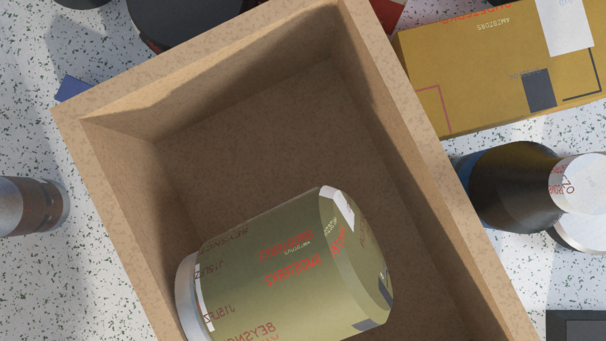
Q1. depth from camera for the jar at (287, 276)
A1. 32.0 centimetres

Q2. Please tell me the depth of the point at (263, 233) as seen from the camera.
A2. 33.8 centimetres

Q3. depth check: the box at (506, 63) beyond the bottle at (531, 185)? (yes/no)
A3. yes

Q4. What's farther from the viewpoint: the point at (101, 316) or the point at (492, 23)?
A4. the point at (101, 316)

